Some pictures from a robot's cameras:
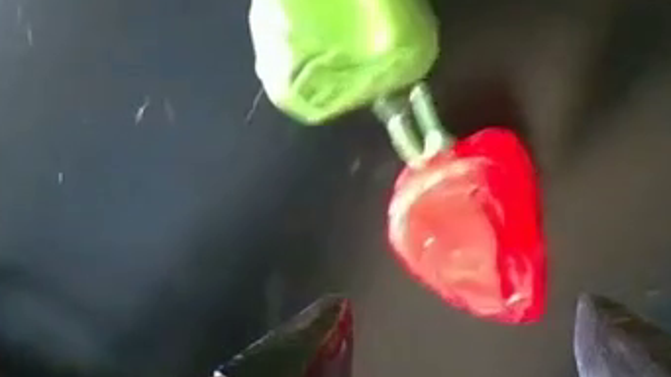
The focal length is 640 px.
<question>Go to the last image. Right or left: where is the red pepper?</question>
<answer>Right</answer>
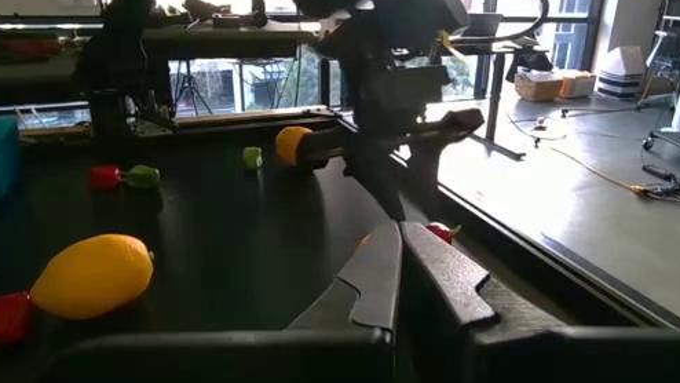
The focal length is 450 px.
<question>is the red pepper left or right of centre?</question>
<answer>Left</answer>
